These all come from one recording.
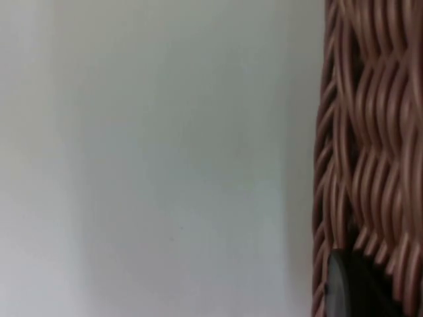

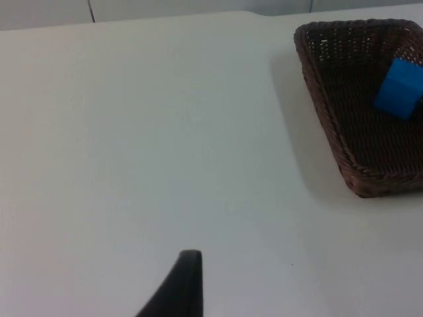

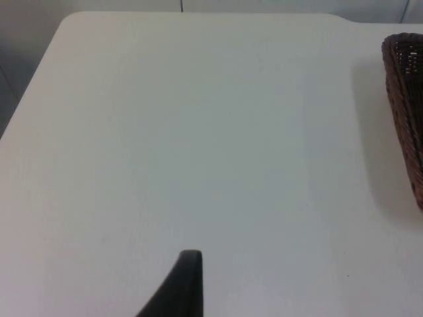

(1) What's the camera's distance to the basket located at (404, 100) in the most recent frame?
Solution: approximately 19.1 inches
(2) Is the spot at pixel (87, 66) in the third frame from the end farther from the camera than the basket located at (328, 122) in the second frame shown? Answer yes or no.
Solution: no
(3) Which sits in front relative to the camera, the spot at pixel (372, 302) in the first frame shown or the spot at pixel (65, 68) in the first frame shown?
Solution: the spot at pixel (372, 302) in the first frame shown
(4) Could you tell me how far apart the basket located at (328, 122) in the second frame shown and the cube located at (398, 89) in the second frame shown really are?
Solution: approximately 4.8 inches
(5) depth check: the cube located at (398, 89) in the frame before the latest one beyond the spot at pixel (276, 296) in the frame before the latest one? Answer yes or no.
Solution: yes
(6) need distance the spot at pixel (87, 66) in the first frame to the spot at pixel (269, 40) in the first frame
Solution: approximately 4.3 inches
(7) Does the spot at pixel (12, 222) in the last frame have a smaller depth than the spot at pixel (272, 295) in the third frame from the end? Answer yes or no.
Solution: no
